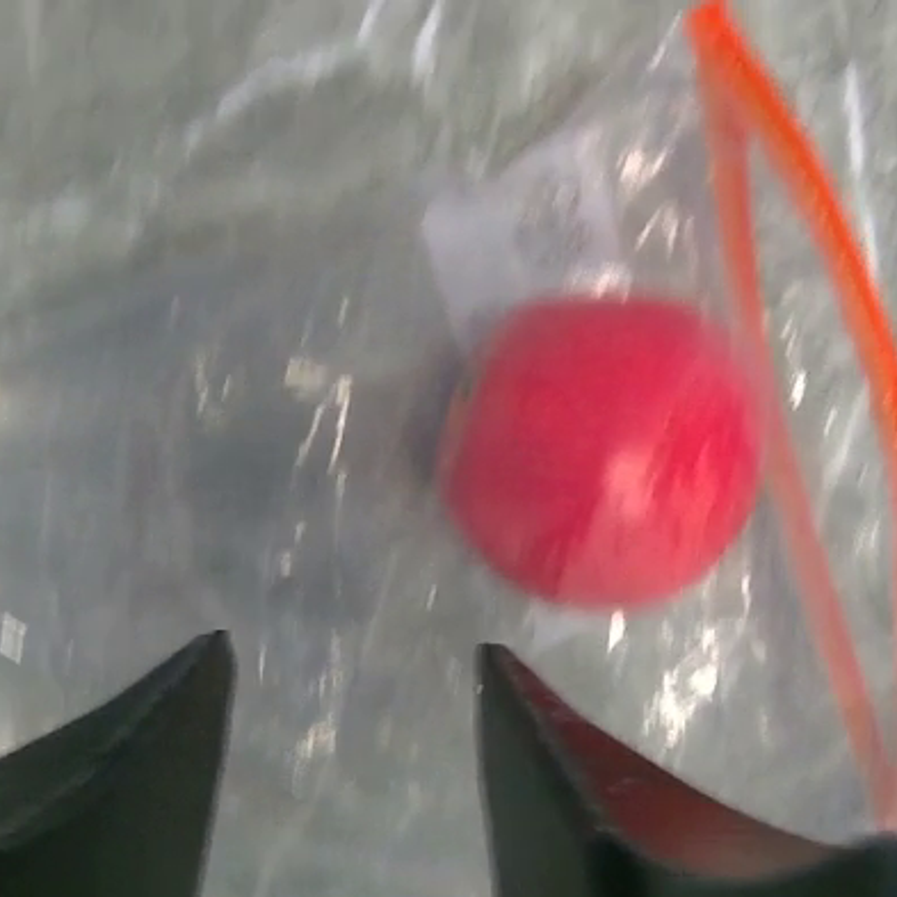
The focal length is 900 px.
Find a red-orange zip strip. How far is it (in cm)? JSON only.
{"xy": [742, 101], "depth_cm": 26.2}
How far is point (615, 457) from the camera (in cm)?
18.7
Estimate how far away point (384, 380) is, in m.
0.241
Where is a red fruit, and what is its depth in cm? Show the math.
Position in the image: (601, 457)
Endpoints: (443, 454), (758, 454)
Size in the image = 758 − 443 = 315 px
Actual size ≈ 7.1 cm
Depth = focal length × actual size / size in the image = 900 × 7.1 / 315 = 20.3 cm
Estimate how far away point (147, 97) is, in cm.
20.9
